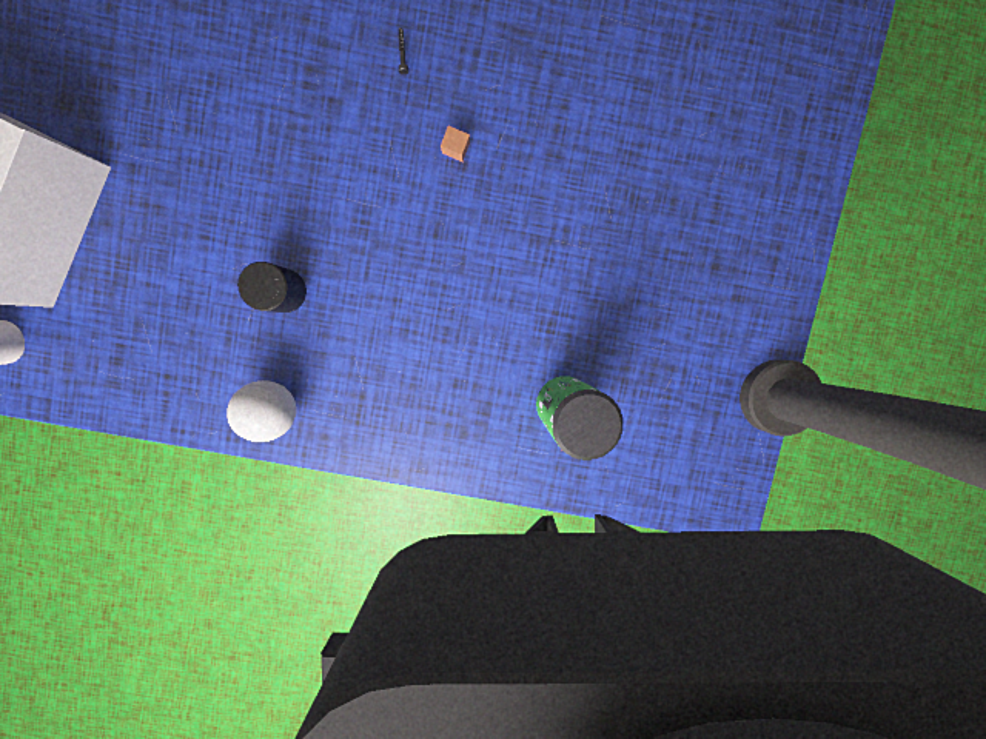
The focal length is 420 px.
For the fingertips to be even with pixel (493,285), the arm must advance 0.363 m.
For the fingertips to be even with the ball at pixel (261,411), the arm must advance 0.294 m.
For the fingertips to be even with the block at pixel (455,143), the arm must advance 0.340 m.
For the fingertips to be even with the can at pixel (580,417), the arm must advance 0.246 m.
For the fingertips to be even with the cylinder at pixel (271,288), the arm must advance 0.305 m.
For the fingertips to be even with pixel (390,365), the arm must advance 0.360 m.
